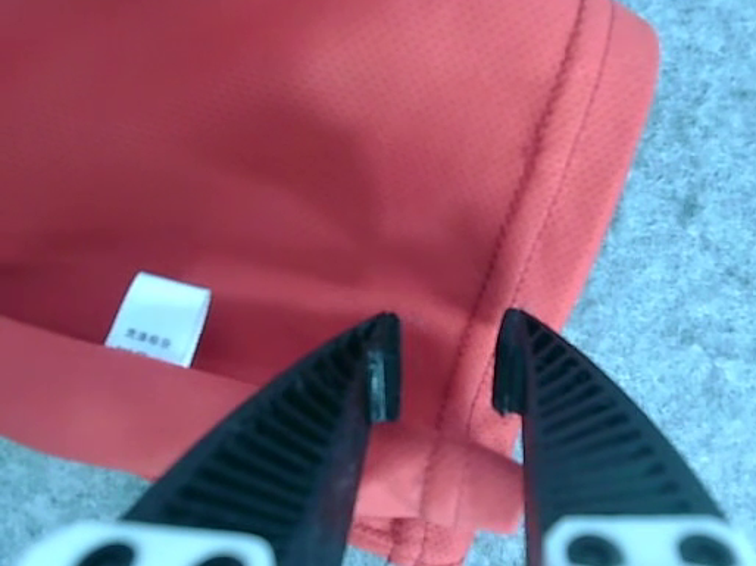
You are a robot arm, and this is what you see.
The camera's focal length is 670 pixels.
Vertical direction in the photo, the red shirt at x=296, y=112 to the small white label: down.
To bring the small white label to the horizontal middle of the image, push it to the right.
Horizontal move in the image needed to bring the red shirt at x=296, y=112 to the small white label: left.
